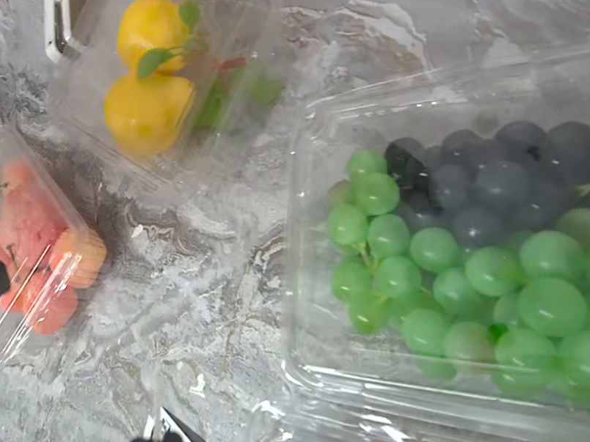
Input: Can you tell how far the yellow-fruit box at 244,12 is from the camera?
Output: About 0.369 m.
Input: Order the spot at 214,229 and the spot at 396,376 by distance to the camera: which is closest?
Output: That would be the spot at 396,376.
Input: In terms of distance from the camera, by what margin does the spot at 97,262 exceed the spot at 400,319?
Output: The spot at 97,262 is farther by 0.116 m.
